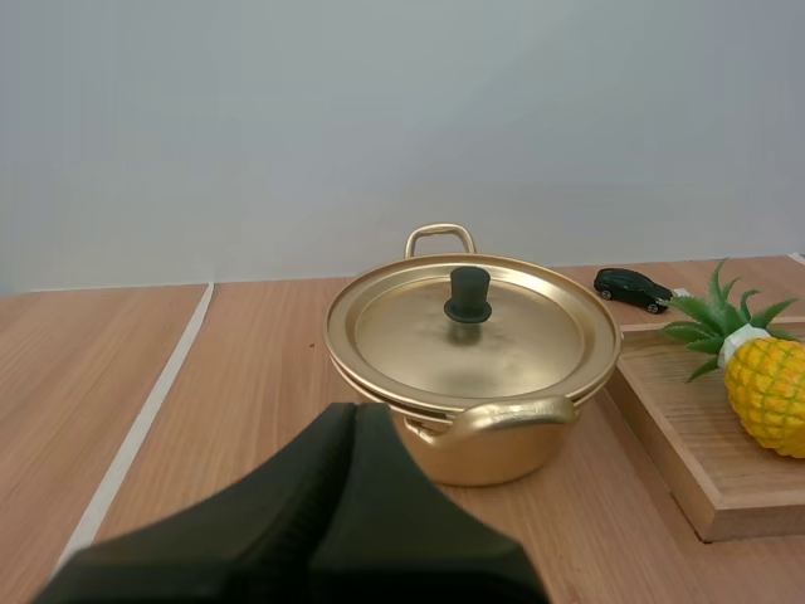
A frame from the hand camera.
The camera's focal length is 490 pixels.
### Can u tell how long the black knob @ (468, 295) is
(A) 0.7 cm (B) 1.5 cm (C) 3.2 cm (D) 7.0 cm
C

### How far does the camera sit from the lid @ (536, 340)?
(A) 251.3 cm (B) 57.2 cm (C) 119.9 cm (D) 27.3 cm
D

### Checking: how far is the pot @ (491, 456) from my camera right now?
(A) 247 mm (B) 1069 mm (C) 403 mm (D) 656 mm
A

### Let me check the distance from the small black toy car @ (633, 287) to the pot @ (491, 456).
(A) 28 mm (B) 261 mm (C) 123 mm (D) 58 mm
B

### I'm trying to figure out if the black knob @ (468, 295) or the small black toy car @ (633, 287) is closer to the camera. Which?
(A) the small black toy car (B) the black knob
B

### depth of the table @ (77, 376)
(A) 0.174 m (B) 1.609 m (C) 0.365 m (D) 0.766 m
C

